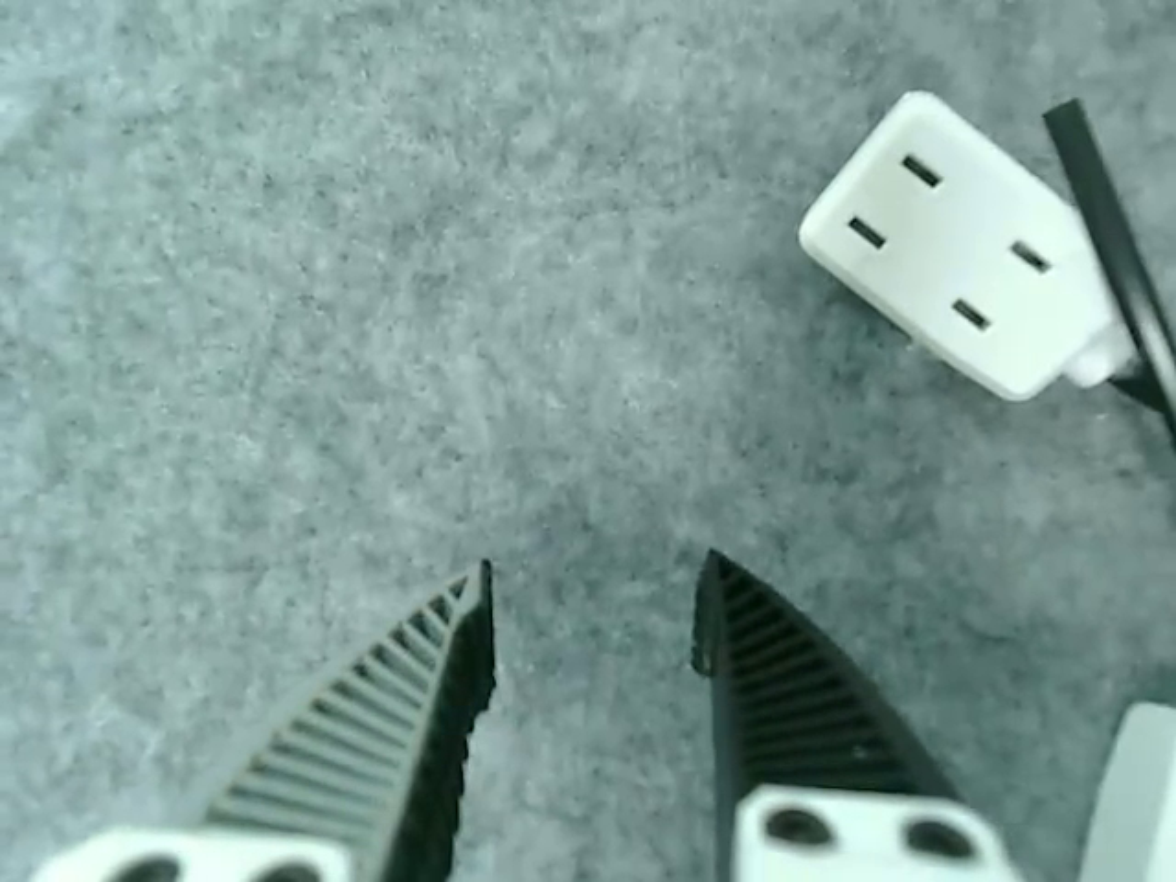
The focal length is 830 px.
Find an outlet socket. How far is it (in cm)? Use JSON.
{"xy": [965, 248], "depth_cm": 13.2}
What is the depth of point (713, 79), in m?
0.159
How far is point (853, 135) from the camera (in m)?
0.158
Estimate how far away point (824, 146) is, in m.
0.158
